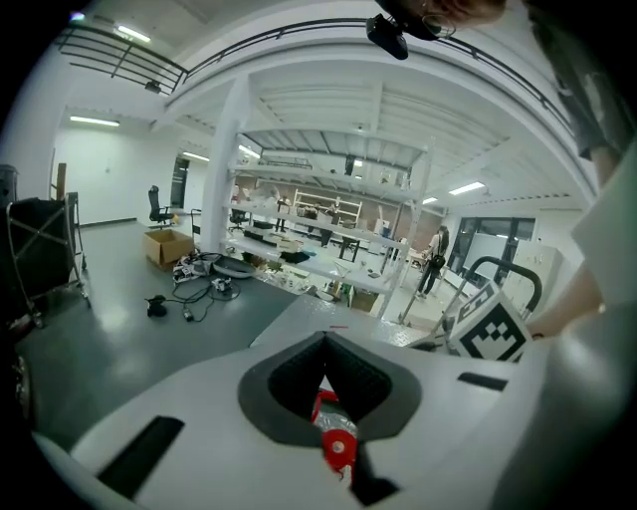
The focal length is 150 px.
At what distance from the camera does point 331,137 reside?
1.228 m

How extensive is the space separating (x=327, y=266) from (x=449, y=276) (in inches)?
217.64

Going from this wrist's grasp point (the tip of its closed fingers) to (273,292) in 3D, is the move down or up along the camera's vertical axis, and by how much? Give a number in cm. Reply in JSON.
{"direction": "down", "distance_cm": 28.2}

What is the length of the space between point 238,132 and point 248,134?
0.375 feet

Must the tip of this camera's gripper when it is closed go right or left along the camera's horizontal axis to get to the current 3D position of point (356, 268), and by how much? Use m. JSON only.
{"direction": "right", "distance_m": 0.386}

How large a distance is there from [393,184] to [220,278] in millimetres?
1765

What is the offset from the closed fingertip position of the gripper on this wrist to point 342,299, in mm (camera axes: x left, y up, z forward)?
(-239, -428, 1558)

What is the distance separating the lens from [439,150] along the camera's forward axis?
1989 millimetres

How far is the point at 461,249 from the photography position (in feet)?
13.983

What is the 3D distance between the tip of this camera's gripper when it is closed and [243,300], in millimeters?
1267

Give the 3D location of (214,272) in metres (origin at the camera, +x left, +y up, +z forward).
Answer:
(1.070, -0.154, 1.322)

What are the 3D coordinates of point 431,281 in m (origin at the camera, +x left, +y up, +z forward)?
(-2.340, -0.517, 2.762)

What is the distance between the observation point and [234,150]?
52.96 inches

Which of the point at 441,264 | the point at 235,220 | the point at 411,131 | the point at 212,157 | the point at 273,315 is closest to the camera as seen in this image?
the point at 273,315

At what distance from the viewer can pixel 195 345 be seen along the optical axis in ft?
2.092

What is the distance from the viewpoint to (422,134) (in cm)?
178.9

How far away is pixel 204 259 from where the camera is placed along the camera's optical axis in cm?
137.4

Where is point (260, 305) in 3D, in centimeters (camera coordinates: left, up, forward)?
(49.9, -39.6, 115.3)

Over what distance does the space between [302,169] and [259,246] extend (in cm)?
93.5

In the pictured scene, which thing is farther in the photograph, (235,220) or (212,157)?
(235,220)

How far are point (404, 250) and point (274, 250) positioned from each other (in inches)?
49.79

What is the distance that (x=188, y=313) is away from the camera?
0.787m

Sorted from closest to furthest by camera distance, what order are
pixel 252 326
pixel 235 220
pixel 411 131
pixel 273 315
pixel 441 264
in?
1. pixel 252 326
2. pixel 273 315
3. pixel 411 131
4. pixel 441 264
5. pixel 235 220

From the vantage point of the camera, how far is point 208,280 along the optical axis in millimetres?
1219

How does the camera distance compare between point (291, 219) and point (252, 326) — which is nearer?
point (252, 326)

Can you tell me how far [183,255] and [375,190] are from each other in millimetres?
2084
